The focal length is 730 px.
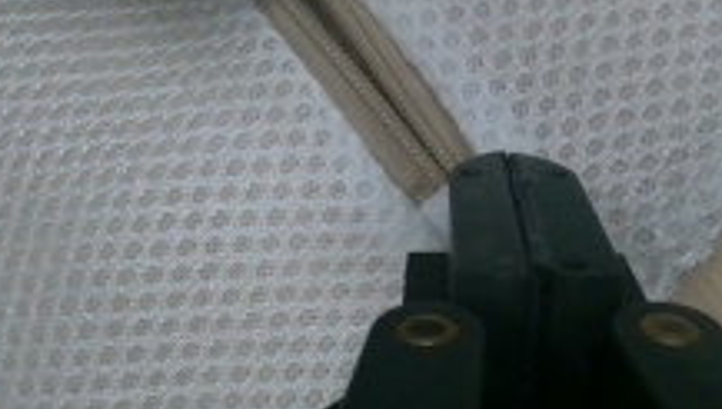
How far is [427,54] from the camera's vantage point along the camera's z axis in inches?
4.54

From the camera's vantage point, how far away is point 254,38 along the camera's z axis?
0.122m

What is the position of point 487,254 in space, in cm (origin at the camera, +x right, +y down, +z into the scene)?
(1.3, 0.5, 7.5)

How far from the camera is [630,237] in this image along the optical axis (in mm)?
100

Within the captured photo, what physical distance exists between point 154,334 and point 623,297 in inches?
3.11

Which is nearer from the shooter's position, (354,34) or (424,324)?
(424,324)

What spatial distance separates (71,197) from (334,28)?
52 millimetres

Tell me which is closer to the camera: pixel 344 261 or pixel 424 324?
pixel 424 324

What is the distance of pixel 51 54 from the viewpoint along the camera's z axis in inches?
5.15

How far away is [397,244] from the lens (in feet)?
0.351

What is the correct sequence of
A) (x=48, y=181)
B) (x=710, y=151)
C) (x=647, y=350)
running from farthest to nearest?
(x=48, y=181) > (x=710, y=151) > (x=647, y=350)

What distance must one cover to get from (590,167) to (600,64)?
1.6 centimetres

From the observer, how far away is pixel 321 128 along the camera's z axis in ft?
0.386

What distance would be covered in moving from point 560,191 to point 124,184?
74mm

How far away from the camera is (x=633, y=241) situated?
100 millimetres

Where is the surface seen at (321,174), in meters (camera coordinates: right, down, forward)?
(-0.006, -0.005, 0.116)

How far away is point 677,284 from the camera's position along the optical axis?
0.344 ft

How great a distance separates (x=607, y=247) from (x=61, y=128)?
0.314ft

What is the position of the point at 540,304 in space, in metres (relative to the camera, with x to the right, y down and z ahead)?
(0.018, 0.010, 0.072)

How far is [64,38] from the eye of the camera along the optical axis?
13.1 centimetres

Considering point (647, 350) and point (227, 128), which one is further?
point (227, 128)

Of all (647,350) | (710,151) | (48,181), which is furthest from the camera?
(48,181)

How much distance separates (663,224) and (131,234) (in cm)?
8.5
